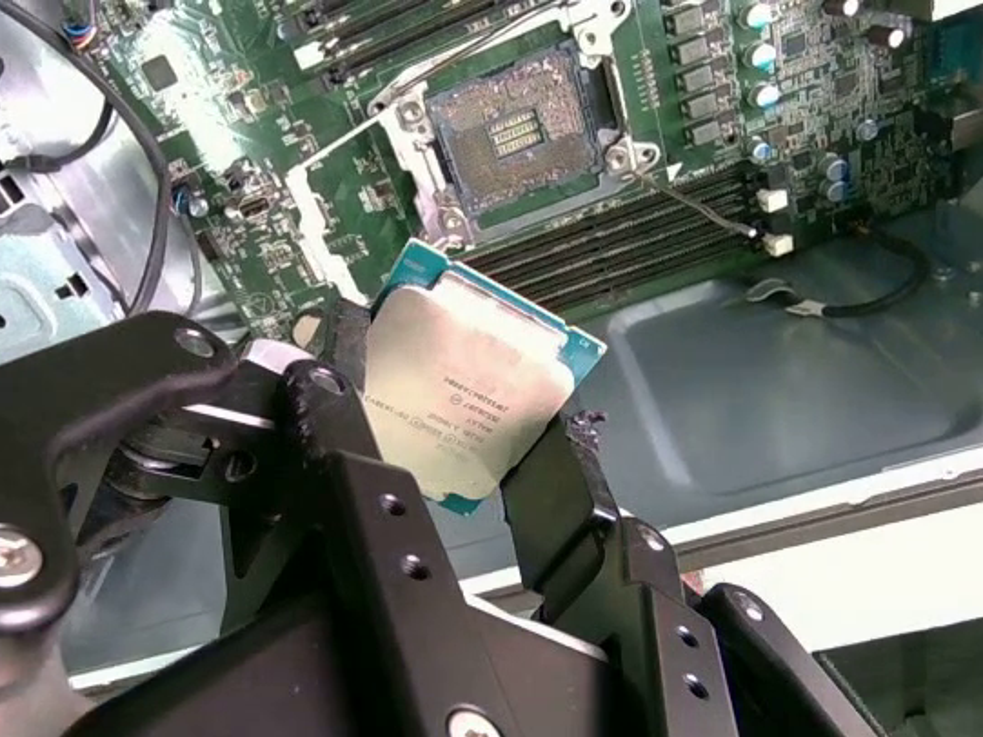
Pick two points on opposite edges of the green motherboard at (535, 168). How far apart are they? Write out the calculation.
Physical size ≈ 31.5 cm
Edge pixels: (171, 168), (951, 168)
Size in the image = 951 − 171 = 780 px
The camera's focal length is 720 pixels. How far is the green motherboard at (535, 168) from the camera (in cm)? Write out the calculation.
Distance = focal length × physical size / size in the image = 720 × 31.5 / 780 = 29.1 cm
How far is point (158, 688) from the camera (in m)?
0.062
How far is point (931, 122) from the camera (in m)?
0.272
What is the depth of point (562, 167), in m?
0.290
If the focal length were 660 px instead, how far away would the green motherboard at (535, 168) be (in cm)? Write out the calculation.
Distance = focal length × physical size / size in the image = 660 × 31.5 / 780 = 26.7 cm
